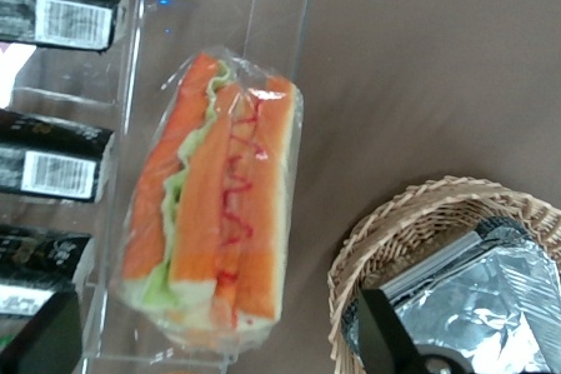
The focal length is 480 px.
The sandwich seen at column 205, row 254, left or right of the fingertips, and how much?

3 millimetres to the left

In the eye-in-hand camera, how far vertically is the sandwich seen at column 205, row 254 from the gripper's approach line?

23 millimetres up

